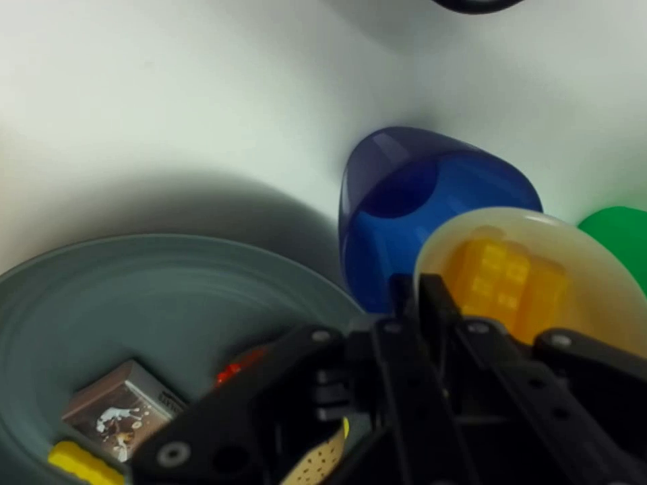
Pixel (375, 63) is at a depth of 229 mm.
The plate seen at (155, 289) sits 265 mm from the camera.
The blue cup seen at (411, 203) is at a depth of 247 mm.
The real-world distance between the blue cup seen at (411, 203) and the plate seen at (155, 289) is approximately 143 mm.
